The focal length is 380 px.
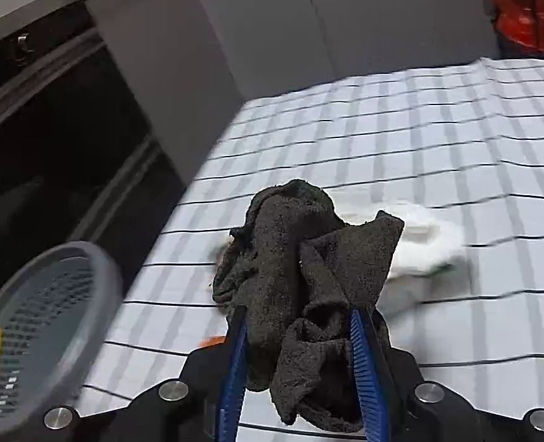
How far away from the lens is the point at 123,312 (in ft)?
1.096

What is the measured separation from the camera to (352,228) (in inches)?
5.92

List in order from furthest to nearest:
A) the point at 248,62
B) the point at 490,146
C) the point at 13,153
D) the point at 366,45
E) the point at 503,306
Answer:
the point at 248,62 > the point at 366,45 > the point at 13,153 > the point at 490,146 > the point at 503,306

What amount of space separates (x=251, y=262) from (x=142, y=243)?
2.318 ft

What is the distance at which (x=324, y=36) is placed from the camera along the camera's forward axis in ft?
3.499

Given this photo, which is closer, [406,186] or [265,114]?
[406,186]

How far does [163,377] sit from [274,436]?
104 millimetres

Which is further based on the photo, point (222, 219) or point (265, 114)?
point (265, 114)

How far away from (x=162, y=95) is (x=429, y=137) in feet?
2.366

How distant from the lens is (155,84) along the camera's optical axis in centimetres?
86.9

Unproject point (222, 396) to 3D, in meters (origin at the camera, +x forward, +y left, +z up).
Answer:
(0.079, 0.011, -0.039)

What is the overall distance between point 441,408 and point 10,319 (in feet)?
1.805

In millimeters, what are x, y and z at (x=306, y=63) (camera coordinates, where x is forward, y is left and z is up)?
(1148, -103, 504)

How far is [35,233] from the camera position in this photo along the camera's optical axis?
0.551 meters

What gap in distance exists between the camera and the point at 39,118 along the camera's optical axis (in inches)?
22.23

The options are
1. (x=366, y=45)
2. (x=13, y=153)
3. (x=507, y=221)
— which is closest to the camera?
(x=507, y=221)

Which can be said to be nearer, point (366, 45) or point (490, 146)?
point (490, 146)

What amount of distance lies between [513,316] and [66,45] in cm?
80.4

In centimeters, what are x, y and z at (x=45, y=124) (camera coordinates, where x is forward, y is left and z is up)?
(57.9, 40.6, 17.2)

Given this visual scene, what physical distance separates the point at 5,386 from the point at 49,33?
60.3cm

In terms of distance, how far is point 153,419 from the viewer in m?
0.067

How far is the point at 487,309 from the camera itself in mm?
207

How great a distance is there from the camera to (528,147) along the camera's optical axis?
0.300 metres
